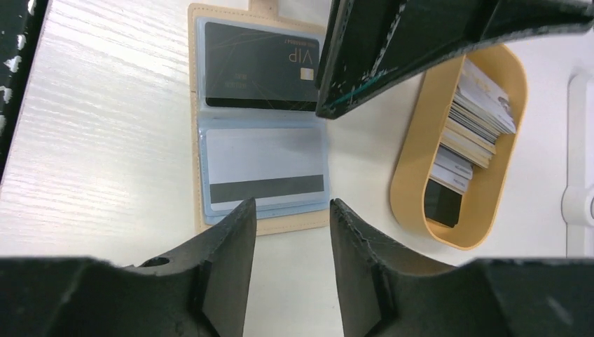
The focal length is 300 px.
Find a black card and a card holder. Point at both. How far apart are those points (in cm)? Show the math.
Black card: at (263, 62), depth ≈ 21.3 cm
Card holder: at (260, 144), depth ≈ 21.4 cm
Gap across the image ≈ 5.7 cm
Depth gap = 21.4 − 21.3 = 0.1 cm
Straight-line distance = √(gap across the image² + depth gap²) = √(5.7² + 0.1²) = 5.7 cm
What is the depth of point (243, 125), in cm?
20.9
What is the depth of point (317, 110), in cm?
17.3
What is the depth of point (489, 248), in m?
0.348
